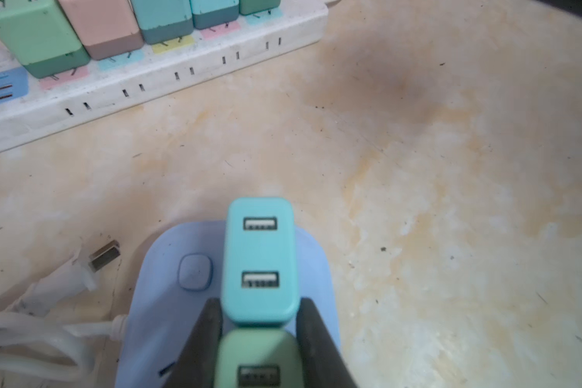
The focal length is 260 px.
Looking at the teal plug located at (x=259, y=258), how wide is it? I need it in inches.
approx. 0.9 inches
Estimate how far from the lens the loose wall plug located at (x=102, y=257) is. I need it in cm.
approx. 15.8 centimetres
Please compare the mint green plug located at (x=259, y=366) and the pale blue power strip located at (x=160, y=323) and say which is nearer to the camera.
the mint green plug
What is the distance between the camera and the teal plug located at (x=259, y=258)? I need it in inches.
approx. 3.4 inches
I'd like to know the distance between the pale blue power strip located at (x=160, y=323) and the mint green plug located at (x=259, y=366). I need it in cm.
approx. 7.4 centimetres
